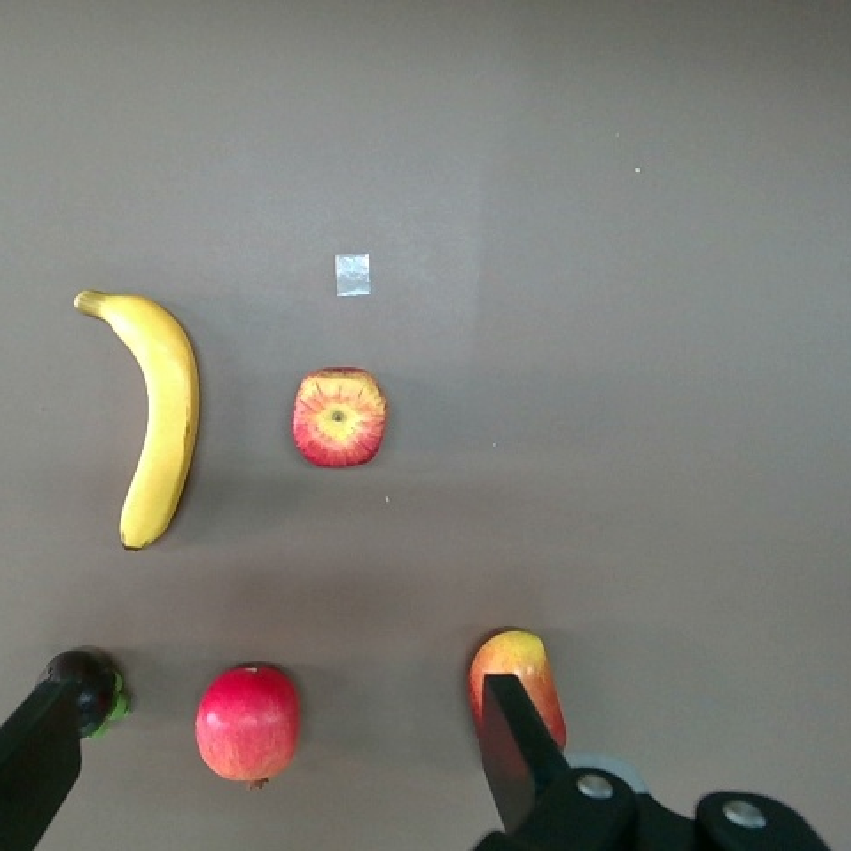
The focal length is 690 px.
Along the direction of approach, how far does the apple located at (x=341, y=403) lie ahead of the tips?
29.1 cm
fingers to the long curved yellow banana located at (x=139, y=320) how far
36.5 cm
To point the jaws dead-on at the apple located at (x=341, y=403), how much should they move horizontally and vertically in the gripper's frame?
right by 1.8 cm, then up by 5.6 cm
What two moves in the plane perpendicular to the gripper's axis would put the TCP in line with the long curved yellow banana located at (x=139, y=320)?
left by 12.2 cm, then up by 11.3 cm
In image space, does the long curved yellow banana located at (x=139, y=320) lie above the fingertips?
yes
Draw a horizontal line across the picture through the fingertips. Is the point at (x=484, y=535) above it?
yes
